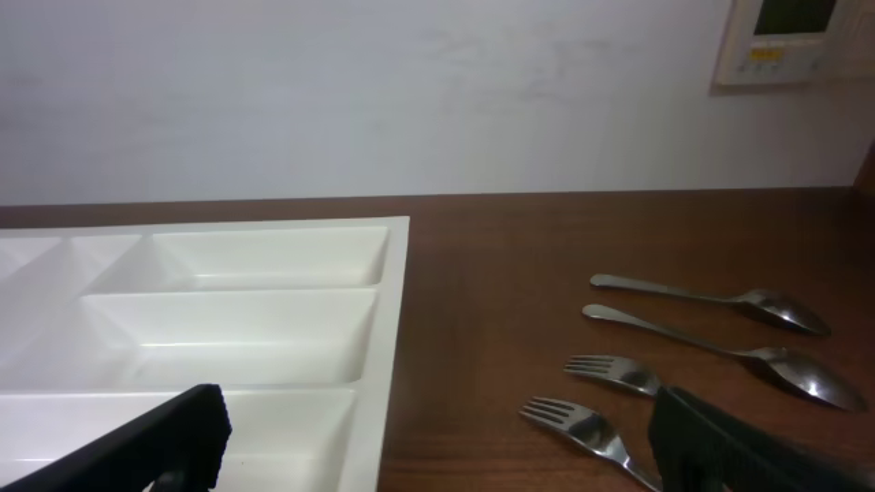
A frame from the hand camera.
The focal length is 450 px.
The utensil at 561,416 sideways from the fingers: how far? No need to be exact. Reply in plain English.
About 0.08 meters to the right, I think.

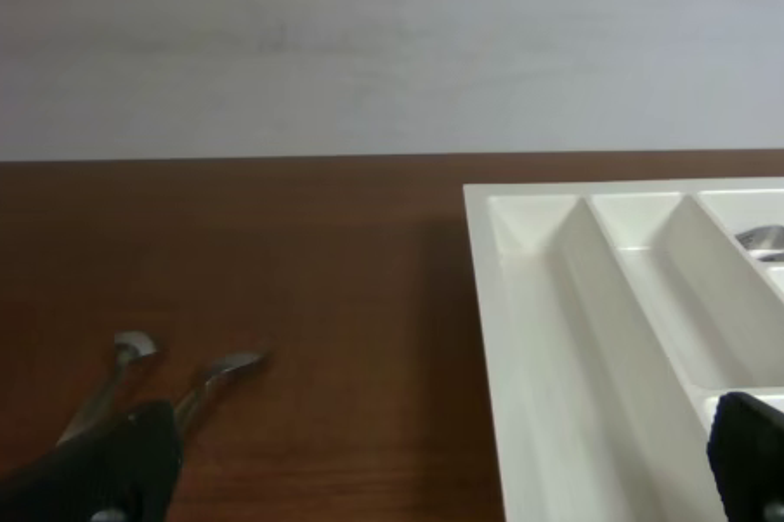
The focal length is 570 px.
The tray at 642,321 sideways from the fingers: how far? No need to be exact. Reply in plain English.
About 0.11 meters to the right, I think.

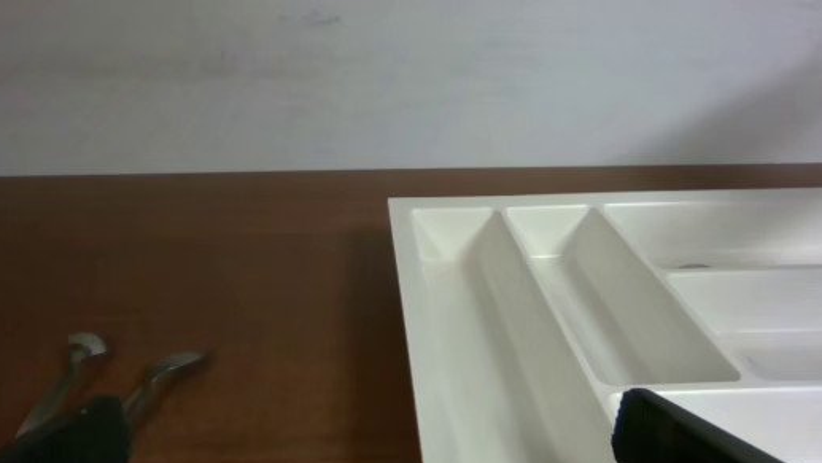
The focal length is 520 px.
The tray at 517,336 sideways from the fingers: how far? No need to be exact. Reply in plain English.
About 0.10 meters to the right, I think.

